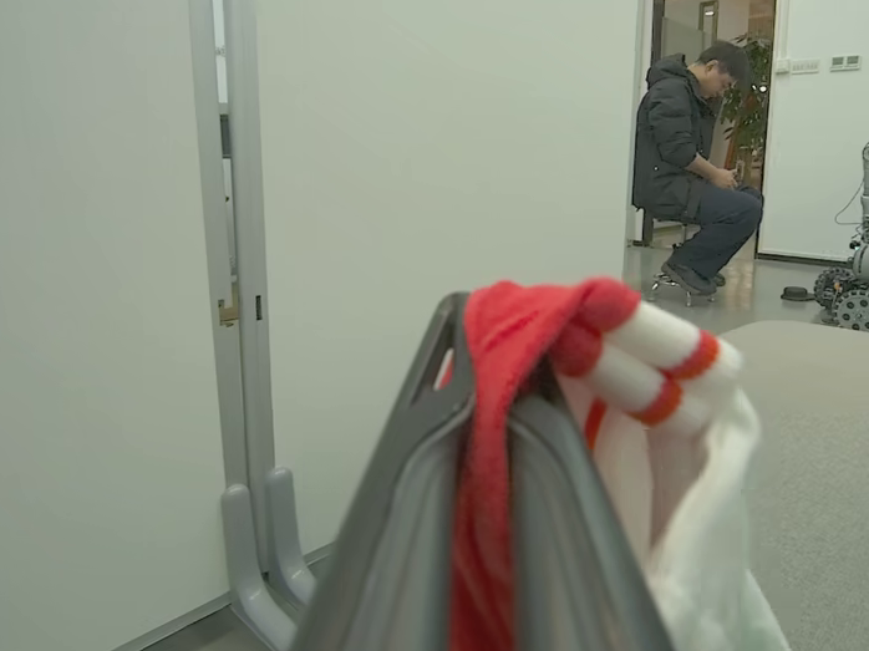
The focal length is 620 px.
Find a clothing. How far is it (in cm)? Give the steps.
Position in the image: (675, 123)
Opposite edges: (664, 218), (683, 59)
Size in pixels = sqrt((683 - 664)^2 + (218 - 59)^2) = 160 px
Physical size ≈ 72.1 cm
Depth = focal length * physical size / size in pixels = 620 * 72.1 / 160 = 279.4 cm
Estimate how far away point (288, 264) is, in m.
0.867
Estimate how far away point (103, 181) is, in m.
0.686
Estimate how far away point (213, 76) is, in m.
0.761
